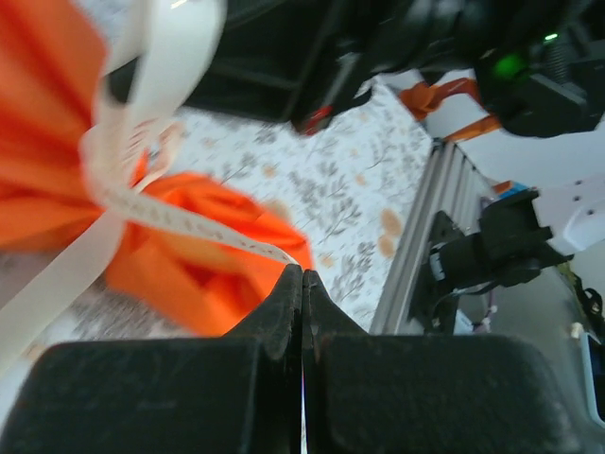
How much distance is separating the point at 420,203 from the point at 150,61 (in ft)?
1.535

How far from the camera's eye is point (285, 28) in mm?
150

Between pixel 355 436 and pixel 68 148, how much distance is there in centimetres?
23.7

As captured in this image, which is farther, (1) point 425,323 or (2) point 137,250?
(1) point 425,323

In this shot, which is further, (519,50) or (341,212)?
(341,212)

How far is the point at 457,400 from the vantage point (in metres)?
0.030

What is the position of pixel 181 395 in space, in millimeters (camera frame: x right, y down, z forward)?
(-10, 14, 31)

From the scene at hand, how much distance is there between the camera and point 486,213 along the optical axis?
42.6cm

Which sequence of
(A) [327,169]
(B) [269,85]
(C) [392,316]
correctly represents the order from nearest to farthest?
(B) [269,85] < (C) [392,316] < (A) [327,169]

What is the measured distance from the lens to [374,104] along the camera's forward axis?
56.9 centimetres

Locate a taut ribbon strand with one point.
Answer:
(189, 222)

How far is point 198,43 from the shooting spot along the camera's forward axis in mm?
137

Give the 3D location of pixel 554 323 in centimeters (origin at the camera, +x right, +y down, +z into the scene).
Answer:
(45.9, 17.3, 65.8)

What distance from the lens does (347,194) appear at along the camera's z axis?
17.44 inches

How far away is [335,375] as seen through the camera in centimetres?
3.3

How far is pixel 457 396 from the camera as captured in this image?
30mm

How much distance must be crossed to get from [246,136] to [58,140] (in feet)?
0.646

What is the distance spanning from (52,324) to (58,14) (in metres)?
0.182
